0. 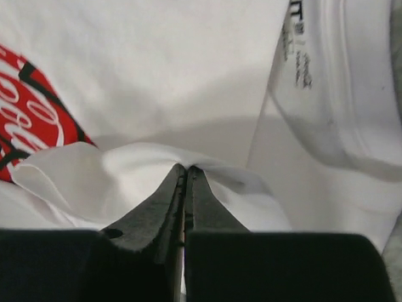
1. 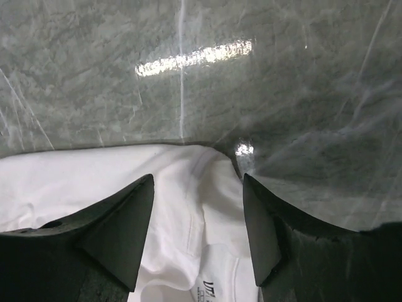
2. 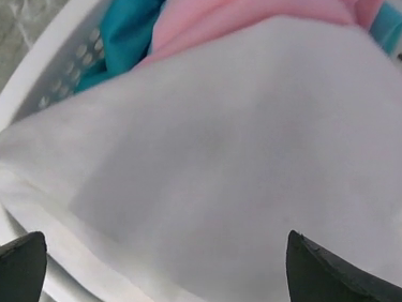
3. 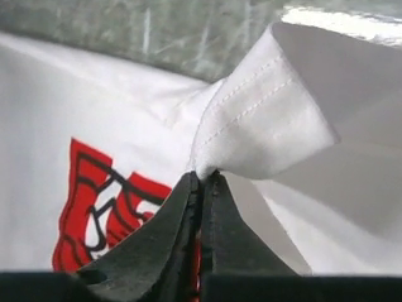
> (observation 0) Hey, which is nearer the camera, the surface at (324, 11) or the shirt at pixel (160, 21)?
the surface at (324, 11)
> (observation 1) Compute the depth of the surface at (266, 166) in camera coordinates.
151 mm
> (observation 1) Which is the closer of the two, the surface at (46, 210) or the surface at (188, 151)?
the surface at (188, 151)
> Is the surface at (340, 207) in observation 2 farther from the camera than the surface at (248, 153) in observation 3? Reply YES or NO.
YES
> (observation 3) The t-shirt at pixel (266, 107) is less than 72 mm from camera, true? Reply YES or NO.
NO
